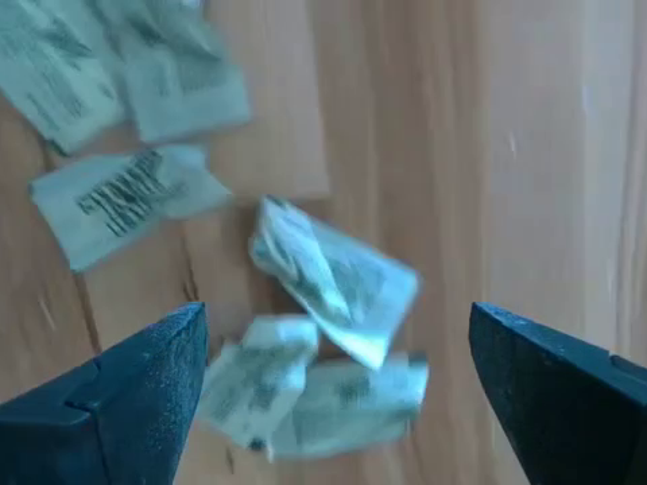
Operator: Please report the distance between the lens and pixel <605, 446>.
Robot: 0.068 m
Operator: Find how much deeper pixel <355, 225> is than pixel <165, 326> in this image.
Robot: 0.062 m
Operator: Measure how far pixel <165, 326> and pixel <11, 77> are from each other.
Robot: 0.102 m
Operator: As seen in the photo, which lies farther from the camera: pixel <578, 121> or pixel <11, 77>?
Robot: pixel <578, 121>
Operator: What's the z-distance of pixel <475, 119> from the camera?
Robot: 0.149 m
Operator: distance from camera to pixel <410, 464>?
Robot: 0.172 m
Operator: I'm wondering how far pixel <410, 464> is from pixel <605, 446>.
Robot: 0.119 m
